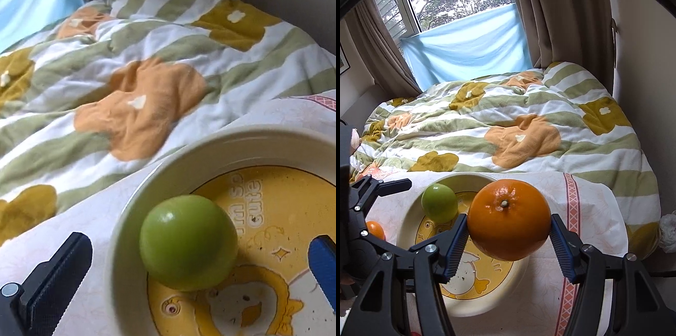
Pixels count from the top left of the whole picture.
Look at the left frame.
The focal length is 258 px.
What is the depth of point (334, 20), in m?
0.633
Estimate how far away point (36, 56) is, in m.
0.545
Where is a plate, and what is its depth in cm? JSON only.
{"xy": [286, 141], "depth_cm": 17.4}
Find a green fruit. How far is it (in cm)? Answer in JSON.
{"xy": [189, 243], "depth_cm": 11.6}
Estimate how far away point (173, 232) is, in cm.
11.8
